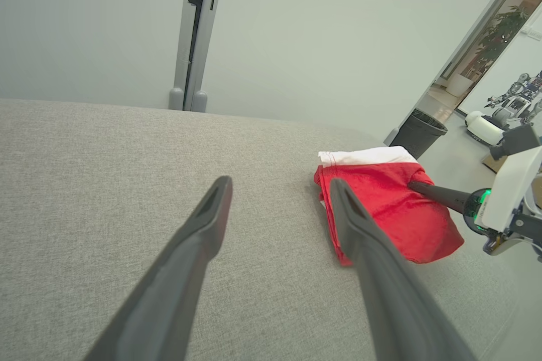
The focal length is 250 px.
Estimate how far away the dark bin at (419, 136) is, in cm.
132.1
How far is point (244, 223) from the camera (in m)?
0.265
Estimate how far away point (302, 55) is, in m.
0.805
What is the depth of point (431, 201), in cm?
31.2
